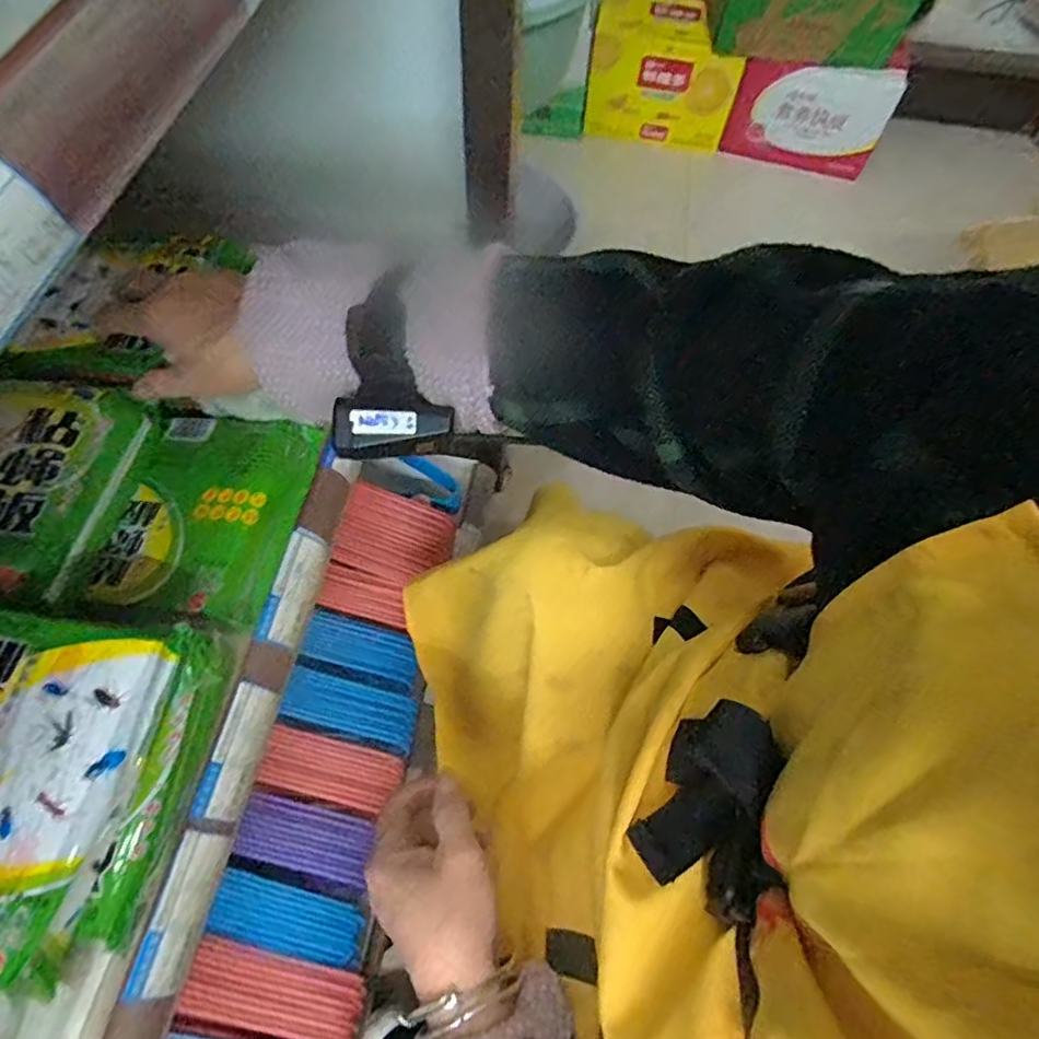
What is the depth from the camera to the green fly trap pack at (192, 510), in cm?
40.9
